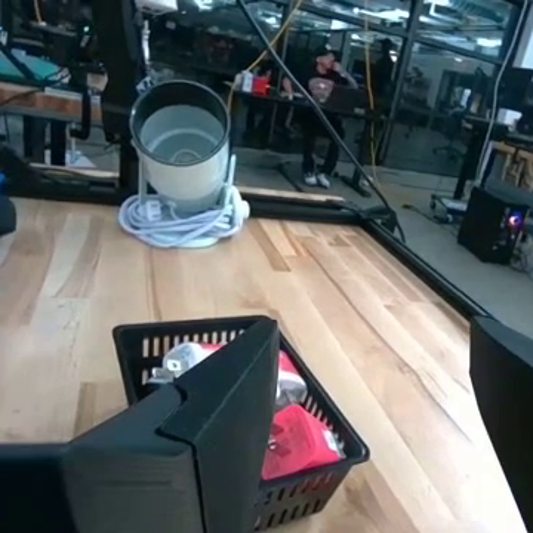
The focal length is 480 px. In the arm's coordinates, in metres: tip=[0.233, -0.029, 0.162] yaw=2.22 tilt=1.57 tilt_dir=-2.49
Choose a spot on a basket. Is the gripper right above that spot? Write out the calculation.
Basket: pixel (298, 499)
Where the gripper would land: below the picture
Gap right in the picture ~ -0.007 m
Gap up in the picture ~ 0.102 m
Picture right, in the arm's axes = (cos(yaw), sin(yaw)) = (cos(2.22), sin(2.22)) = (-0.605, 0.797)
Picture up, in the arm's axes = (-sin(yaw), cos(yaw)) = (-0.797, -0.605)
Move = gap right * picture right + gap up * picture up = -0.007 * (-0.605, 0.797) + 0.102 * (-0.797, -0.605) = (-0.077, -0.067) m
Goal = tip + move = (0.233, -0.029) + (-0.077, -0.067) = (0.156, -0.096) m
Distance to move = sqrt((-0.077)**2 + (-0.067)**2) = 0.102 m
Lined up (within 0.02 m)? 0.102 >= 0.02, so no
